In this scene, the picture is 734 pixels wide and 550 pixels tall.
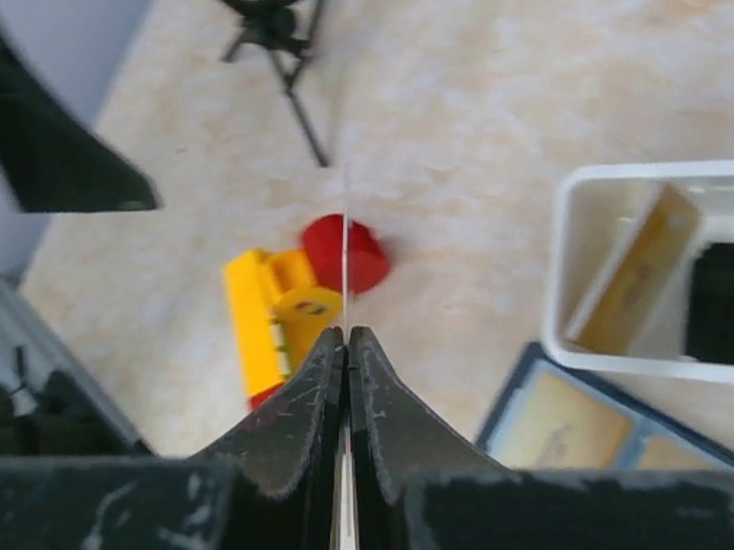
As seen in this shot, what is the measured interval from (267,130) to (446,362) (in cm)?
26.7

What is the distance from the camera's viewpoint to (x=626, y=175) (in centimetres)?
29.6

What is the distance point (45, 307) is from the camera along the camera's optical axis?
2.239 ft

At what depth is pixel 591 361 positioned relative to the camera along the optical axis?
0.936 ft

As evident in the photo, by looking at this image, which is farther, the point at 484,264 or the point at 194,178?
the point at 194,178

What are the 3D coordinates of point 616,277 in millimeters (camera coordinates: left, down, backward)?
(-118, 1, -296)

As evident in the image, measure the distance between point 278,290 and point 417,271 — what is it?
0.09 meters

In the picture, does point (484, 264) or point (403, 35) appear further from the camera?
point (403, 35)

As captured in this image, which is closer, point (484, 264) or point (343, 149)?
point (484, 264)

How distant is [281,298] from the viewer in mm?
404

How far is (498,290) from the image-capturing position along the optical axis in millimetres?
387

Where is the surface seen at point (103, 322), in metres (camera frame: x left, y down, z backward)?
(0.258, 0.046, -0.613)

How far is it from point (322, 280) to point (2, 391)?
0.954ft

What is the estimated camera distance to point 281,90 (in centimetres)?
54.0

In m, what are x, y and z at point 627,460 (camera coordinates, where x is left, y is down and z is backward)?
(-0.131, 0.093, -0.316)

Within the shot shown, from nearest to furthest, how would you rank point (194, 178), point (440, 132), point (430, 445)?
1. point (430, 445)
2. point (440, 132)
3. point (194, 178)

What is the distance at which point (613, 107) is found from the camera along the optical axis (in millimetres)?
370

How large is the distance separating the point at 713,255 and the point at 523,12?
21.0 centimetres

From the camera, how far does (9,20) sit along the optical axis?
2.125 ft

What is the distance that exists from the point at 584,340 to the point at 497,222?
119 mm

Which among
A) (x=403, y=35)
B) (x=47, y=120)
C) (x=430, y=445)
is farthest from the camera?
(x=403, y=35)

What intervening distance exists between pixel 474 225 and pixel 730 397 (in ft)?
0.57

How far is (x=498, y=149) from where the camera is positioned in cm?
40.7
